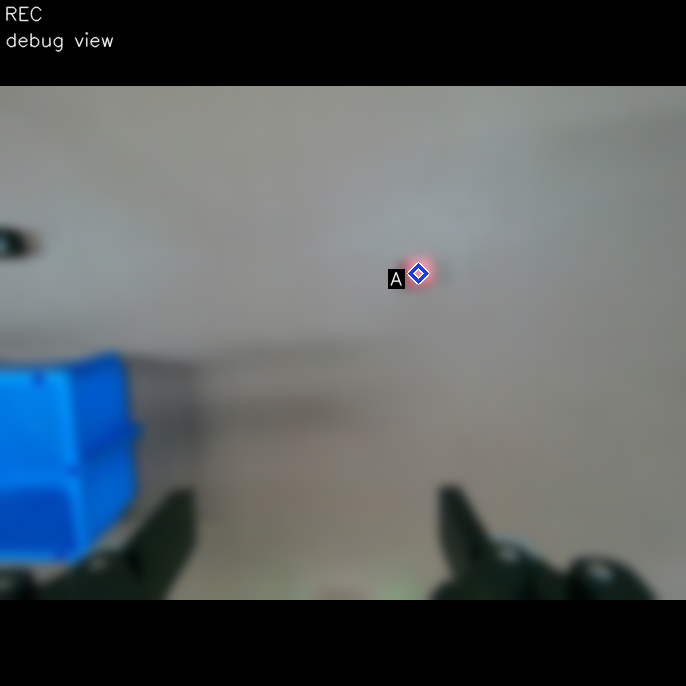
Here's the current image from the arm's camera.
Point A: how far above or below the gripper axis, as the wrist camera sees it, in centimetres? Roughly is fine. Up: 11cm
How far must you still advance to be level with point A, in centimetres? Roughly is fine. 41cm
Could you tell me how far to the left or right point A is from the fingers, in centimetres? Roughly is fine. Right: 11cm
